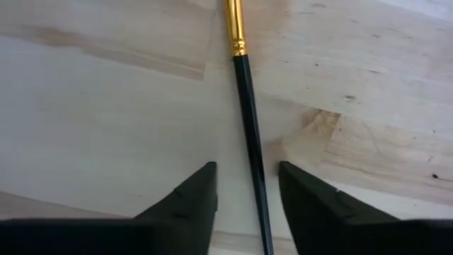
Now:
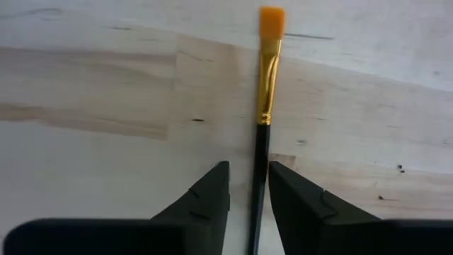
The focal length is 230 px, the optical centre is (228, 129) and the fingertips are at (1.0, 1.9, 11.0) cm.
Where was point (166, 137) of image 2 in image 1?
[202, 77]
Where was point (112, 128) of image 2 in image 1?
[147, 63]
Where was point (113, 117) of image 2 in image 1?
[148, 50]
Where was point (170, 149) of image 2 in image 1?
[205, 92]
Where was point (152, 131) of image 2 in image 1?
[187, 70]
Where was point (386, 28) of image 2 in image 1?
out of view
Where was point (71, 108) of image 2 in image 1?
[107, 36]
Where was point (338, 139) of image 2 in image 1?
[393, 98]
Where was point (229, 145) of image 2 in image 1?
[270, 93]
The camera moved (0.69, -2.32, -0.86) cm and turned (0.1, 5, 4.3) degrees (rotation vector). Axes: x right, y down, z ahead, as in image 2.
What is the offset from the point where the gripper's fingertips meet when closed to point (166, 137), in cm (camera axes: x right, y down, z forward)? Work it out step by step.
Same point in image 1: (202, 77)
Lens distortion: small
Corrected for the turn = (202, 77) rotated by (-0.1, -5, -4.3) degrees = (178, 80)
Disparity in y = 80 - 137 = -57 px
Pixels from centre = 80 - 129 = -49 px
Depth = (focal length * move down - pixels from centre * move ahead) / disparity = (230 * (-2.32) - (-49) * (-0.86)) / (-57) = (-533.6 - 42.14) / (-57) = -575.74 / (-57) = 10.1 cm
Right of the camera = (x - centre x) * depth / focal length = (166 - 228) * 10.1 / 230 = -2.7 cm
Down from the camera = (y - centre y) * depth / focal length = (137 - 129) * 10.1 / 230 = 0.4 cm
Offset = (right, down, depth) - fingertips = (-2.7, 0.4, 10.1) - (1.0, 1.9, 11.0) = (-3.7, -1.5, -0.9) cm
If I closed now, would that point be between the fingertips? maybe
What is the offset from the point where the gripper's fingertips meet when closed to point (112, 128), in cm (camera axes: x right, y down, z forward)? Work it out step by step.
Same point in image 1: (147, 63)
Lens distortion: small
Corrected for the turn = (147, 63) rotated by (-0.1, -5, -4.3) degrees = (119, 68)
Disparity in y = 68 - 128 = -60 px
Pixels from centre = 68 - 129 = -61 px
Depth = (focal length * move down - pixels from centre * move ahead) / disparity = (230 * (-2.32) - (-61) * (-0.86)) / (-60) = (-533.6 - 52.46) / (-60) = -586.06 / (-60) = 9.8 cm
Right of the camera = (x - centre x) * depth / focal length = (112 - 228) * 9.8 / 230 = -4.9 cm
Down from the camera = (y - centre y) * depth / focal length = (128 - 129) * 9.8 / 230 = 0.0 cm
Offset = (right, down, depth) - fingertips = (-4.9, 0.0, 9.8) - (1.0, 1.9, 11.0) = (-5.9, -1.9, -1.2) cm
If I closed now, would that point be between the fingertips? no
